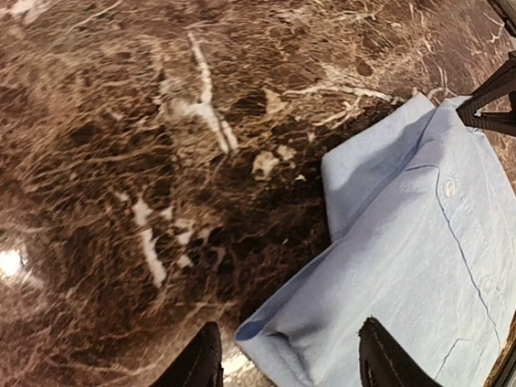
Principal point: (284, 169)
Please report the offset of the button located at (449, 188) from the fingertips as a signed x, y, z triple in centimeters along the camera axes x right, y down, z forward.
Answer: (10.3, -4.2, 8.8)
